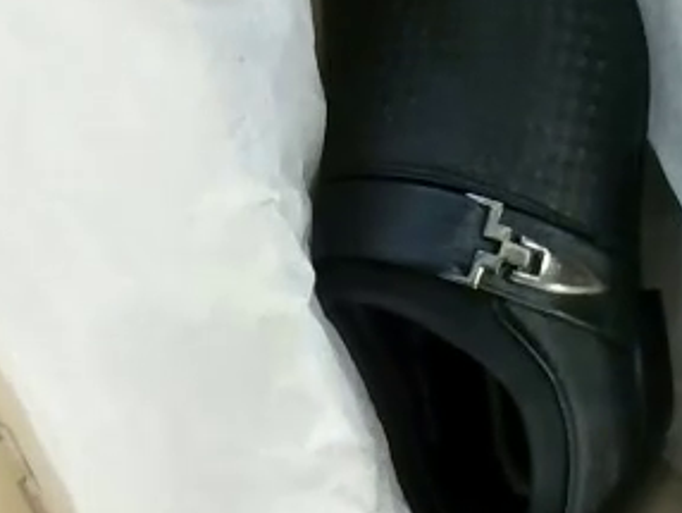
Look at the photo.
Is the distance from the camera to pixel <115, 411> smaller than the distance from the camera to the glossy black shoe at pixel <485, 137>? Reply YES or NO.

NO

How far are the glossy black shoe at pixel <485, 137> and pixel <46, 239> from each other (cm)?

Just about 13.2 cm.

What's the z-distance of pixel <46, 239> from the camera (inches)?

Pixel <46, 239> sits about 9.9 in away.

